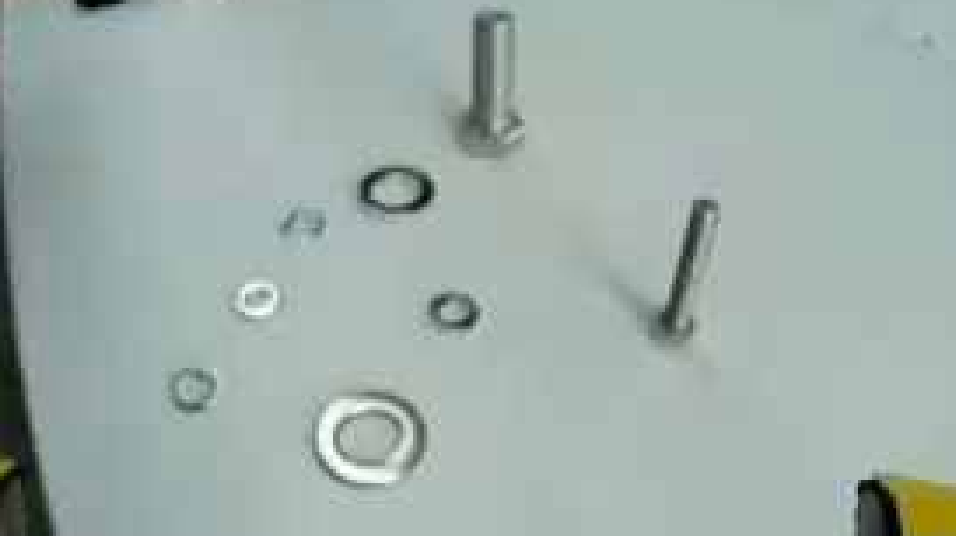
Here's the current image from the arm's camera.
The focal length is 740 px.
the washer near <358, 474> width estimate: 0.035 metres.
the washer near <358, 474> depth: 0.215 metres.
